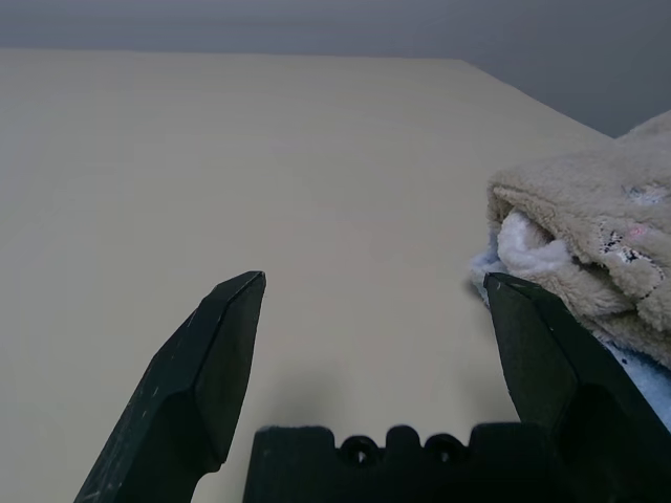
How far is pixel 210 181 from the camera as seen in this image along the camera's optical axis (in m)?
0.308

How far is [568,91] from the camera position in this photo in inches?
35.09

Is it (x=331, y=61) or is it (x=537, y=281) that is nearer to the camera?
(x=537, y=281)

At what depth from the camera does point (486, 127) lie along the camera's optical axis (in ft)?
1.439

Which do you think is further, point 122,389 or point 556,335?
point 122,389

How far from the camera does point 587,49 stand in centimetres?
84.8

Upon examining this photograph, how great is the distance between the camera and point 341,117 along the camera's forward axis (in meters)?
0.456

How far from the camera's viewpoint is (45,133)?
40.1cm

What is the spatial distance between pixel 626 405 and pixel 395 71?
2.319 ft

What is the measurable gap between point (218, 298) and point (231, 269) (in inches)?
4.57

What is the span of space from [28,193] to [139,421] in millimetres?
292

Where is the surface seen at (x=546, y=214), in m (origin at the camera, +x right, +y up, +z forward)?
(0.077, 0.014, 0.145)

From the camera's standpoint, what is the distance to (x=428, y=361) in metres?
0.165

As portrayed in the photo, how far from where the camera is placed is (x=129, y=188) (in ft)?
0.974

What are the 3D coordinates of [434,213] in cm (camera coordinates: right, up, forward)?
(6.9, 2.6, 27.1)

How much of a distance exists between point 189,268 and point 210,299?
12.3 centimetres
